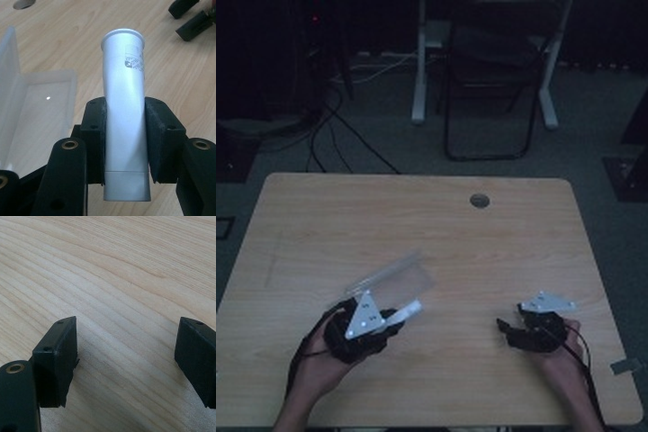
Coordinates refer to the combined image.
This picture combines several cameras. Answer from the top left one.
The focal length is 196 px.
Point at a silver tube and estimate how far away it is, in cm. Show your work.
Position in the image: (124, 112)
Edges: (107, 115), (144, 115)
Size in the image = 144 − 107 = 37 px
Physical size ≈ 1.8 cm
Depth = focal length × physical size ÷ size in the image = 196 × 1.8 ÷ 37 = 9.5 cm
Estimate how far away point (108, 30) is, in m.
0.32
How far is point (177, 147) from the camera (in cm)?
7.6
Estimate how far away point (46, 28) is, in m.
0.34
